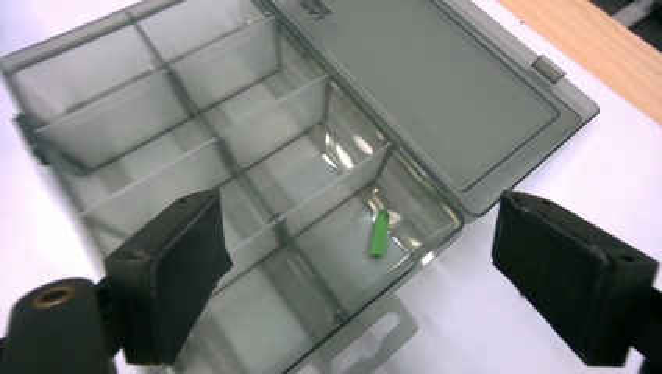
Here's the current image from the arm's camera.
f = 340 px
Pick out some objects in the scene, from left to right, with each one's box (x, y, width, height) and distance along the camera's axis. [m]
1. gray plastic compartment box: [2, 0, 596, 372]; 0.201 m
2. small green object: [370, 209, 19, 48]; 0.174 m

